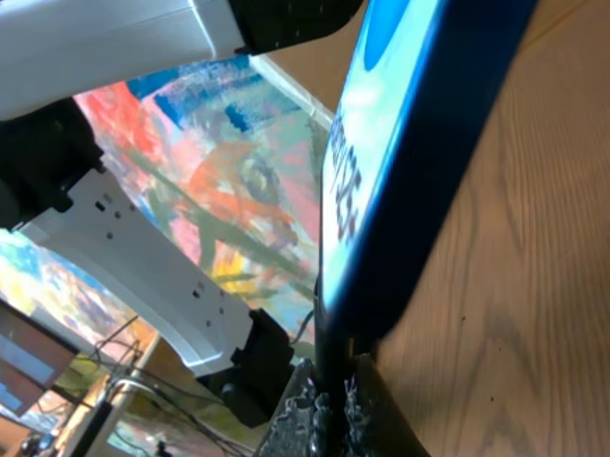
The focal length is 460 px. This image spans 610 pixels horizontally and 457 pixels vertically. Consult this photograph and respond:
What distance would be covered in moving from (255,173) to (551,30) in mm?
650

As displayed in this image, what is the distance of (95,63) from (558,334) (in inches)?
14.40

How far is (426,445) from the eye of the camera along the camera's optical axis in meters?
0.39

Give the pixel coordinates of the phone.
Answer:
[417, 136]

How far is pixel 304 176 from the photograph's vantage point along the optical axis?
1029 millimetres

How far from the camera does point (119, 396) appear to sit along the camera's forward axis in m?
1.55

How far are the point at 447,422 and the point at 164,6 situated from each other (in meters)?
0.37

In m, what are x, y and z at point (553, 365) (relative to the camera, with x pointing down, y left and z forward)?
(0.103, -0.187, 0.333)

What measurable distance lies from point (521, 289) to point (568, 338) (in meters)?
0.07

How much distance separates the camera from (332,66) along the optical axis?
2.725ft

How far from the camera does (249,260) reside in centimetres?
128.4

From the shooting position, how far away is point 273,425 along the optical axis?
7.1cm

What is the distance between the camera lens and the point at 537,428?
1.025 ft

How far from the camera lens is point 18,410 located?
2.20 m

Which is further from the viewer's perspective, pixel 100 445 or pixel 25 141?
pixel 100 445

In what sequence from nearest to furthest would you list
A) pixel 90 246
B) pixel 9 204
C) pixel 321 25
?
pixel 321 25, pixel 9 204, pixel 90 246

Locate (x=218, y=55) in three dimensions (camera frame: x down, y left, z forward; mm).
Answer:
(-81, 40, 214)
